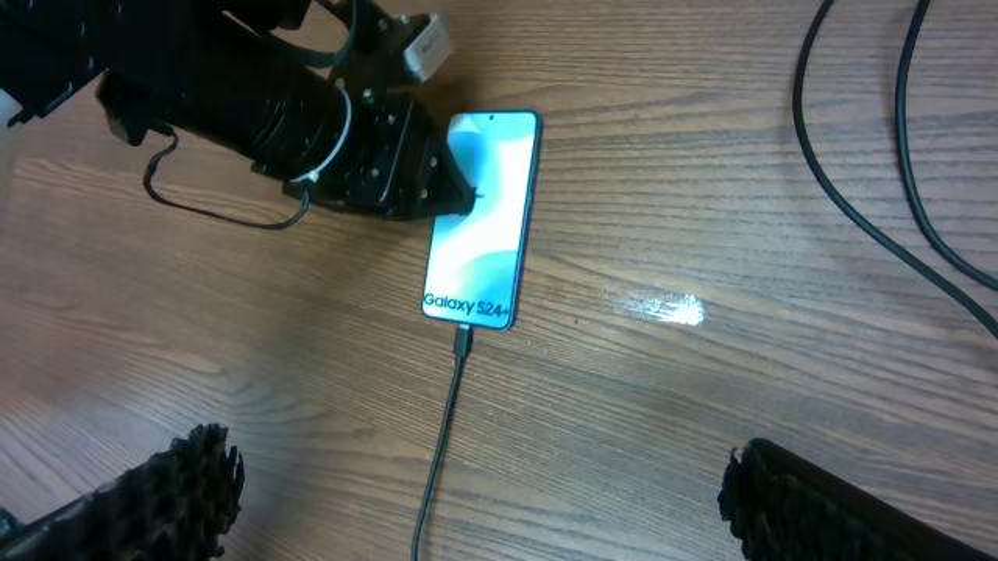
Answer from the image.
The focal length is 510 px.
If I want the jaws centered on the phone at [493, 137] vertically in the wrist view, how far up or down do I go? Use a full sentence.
In the wrist camera image, the vertical offset of the phone from the gripper's pointing line is 11 mm up.
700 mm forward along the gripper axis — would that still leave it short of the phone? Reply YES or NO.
NO.
